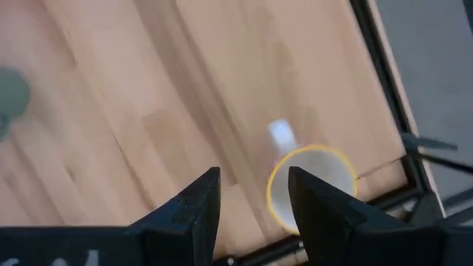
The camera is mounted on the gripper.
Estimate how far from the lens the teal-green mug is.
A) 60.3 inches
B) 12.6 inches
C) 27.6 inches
B) 12.6 inches
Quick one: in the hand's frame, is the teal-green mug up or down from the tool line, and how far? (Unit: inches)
up by 0.2 inches
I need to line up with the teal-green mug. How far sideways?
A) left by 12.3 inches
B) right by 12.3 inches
A) left by 12.3 inches
